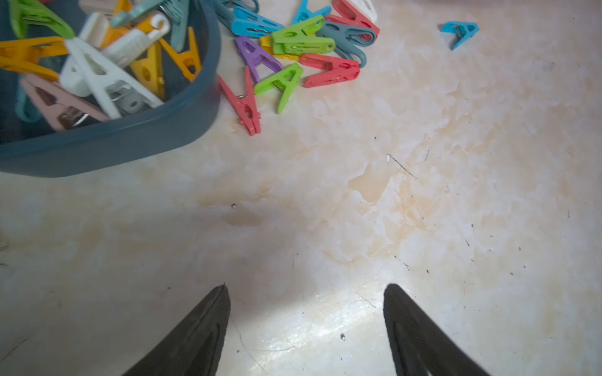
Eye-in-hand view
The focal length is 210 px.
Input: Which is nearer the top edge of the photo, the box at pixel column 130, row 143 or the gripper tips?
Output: the box at pixel column 130, row 143
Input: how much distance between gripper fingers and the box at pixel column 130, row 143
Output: approx. 4.8 inches
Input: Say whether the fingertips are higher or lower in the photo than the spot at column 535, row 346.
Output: higher
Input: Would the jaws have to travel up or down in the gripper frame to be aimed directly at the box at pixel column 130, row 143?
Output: up
